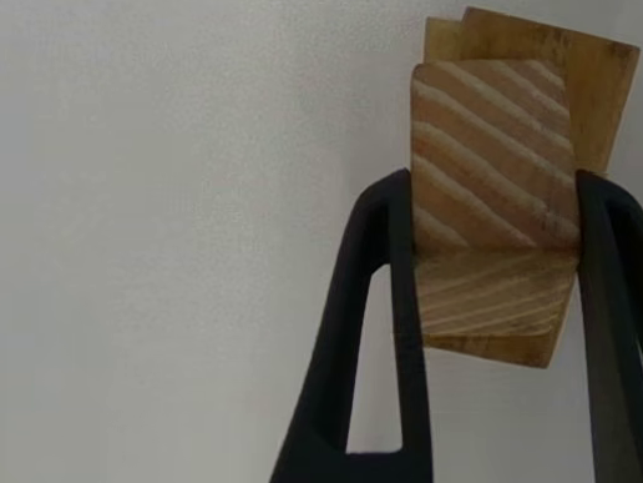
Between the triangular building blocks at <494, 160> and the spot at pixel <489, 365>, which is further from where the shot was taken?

The spot at pixel <489, 365>.

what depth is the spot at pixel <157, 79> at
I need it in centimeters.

Approx. 17.8 cm.

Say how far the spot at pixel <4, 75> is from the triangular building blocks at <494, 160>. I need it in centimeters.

Approx. 11.6 cm.

